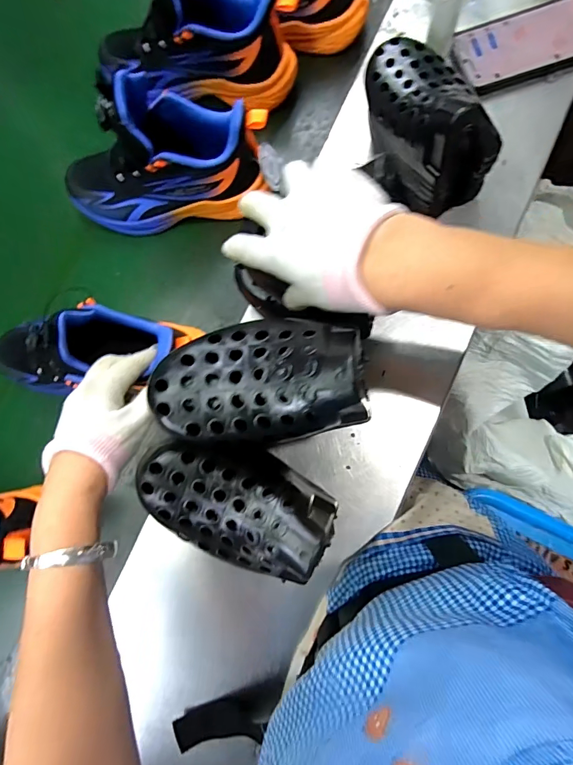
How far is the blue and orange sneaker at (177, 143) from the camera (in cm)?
42.3
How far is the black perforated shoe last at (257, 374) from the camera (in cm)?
24.8
